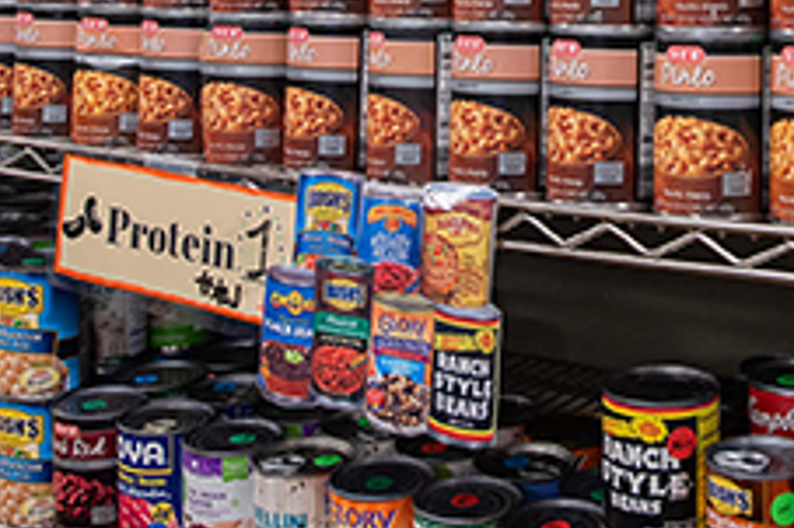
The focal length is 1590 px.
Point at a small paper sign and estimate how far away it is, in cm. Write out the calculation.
Location: (173, 236)
Opposite edges: (61, 211), (288, 257)
Size in the image = sqrt((288 - 61)^2 + (257 - 211)^2) = 232 px
Real size: about 16.4 cm
Distance from the camera = focal length * real size / size in the image = 1590 * 16.4 / 232 = 112.4 cm
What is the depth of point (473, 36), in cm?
100.6
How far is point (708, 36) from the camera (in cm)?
93.1
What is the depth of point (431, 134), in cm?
103.2
